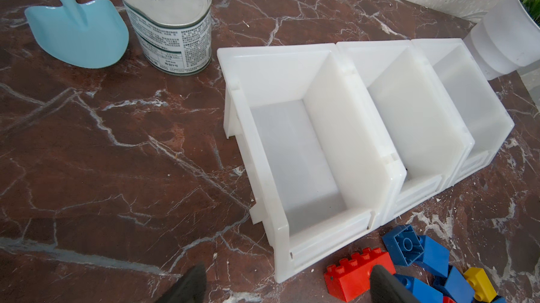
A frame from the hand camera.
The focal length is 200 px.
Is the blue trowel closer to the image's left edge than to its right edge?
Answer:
Yes.
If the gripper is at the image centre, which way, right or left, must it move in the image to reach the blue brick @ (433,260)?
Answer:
Right.
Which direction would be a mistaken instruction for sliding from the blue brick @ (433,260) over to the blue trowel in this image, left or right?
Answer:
Right.
